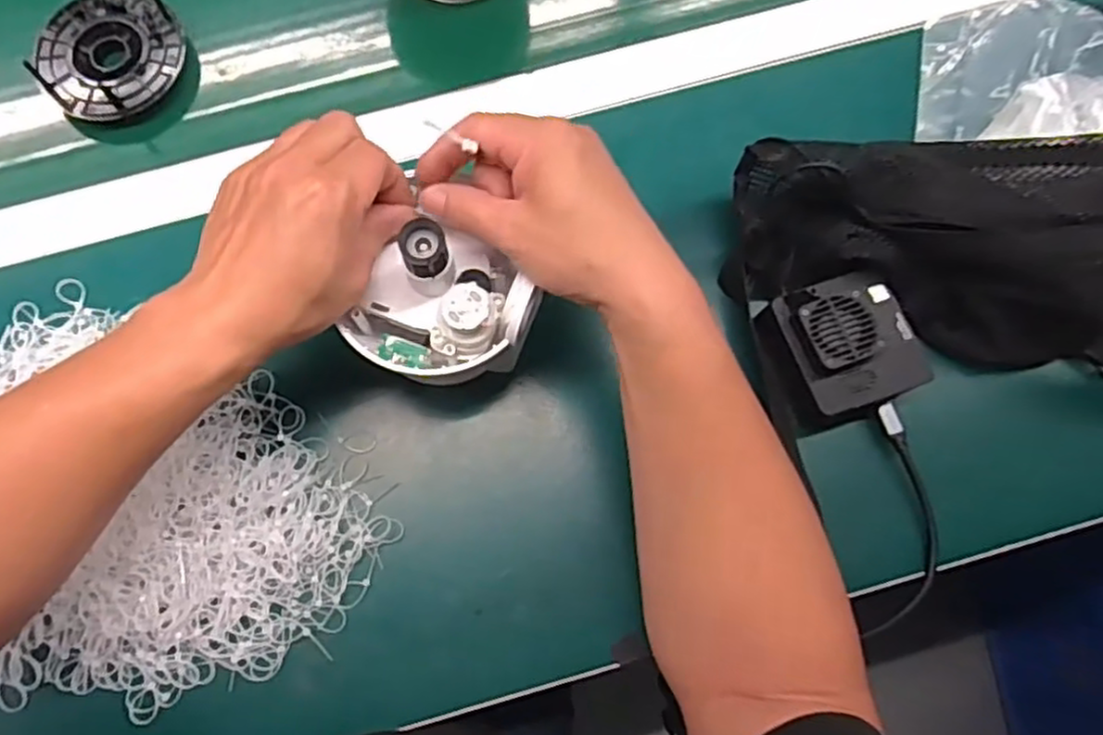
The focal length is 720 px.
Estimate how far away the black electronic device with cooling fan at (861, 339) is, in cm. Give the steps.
Edge pixels: (824, 281), (881, 405)
Real span ~ 8.2 cm
Span in the image = sqrt((881 - 824)**2 + (405 - 281)**2) = 136 px
Distance from the camera = focal length * real span / span in the image = 720 * 8.2 / 136 = 43.4 cm
